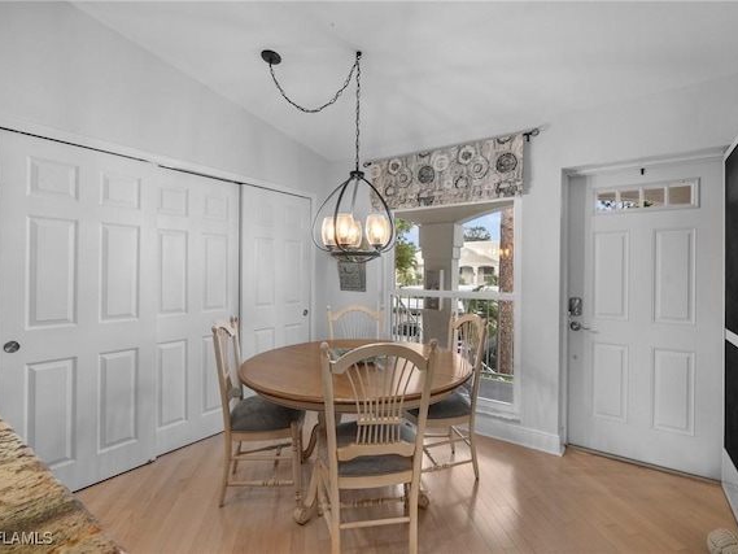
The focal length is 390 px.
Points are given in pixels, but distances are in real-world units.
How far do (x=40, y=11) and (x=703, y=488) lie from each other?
476 cm

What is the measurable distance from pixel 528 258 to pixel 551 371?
0.86 m

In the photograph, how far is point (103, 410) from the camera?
254cm

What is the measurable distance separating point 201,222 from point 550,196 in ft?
8.85

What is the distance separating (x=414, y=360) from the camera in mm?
1562

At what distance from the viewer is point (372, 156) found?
150 inches

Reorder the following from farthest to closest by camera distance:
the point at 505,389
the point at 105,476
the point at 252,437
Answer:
the point at 505,389, the point at 105,476, the point at 252,437

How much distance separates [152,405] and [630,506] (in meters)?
3.10

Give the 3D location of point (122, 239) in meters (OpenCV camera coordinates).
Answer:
(-1.63, -0.25, 2.62)

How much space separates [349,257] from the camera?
2361 mm

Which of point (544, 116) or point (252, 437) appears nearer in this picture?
point (252, 437)

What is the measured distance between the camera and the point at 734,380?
210cm

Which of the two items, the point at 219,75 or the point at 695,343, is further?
the point at 219,75

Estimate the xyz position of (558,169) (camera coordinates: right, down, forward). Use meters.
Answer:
(1.39, -0.79, 2.83)

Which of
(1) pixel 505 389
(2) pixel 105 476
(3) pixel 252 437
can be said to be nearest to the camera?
(3) pixel 252 437

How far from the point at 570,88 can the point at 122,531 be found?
367cm

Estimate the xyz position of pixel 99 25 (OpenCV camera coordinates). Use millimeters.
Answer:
(-1672, -1562, 2462)

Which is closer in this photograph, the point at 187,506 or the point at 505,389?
the point at 187,506

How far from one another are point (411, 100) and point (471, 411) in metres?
2.29

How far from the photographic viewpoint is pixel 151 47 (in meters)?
2.68

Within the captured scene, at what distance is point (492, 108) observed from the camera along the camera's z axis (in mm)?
2909

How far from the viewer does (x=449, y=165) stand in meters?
3.30

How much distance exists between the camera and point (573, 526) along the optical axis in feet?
6.56
